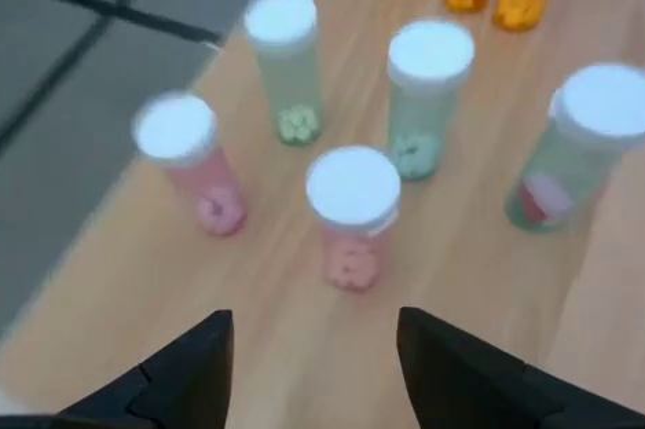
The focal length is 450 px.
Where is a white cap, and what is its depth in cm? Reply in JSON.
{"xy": [432, 43], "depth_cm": 14.1}
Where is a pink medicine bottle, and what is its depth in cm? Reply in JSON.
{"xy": [354, 179], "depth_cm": 12.5}
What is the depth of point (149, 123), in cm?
14.4
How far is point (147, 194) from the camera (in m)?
0.208
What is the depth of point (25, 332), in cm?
18.9
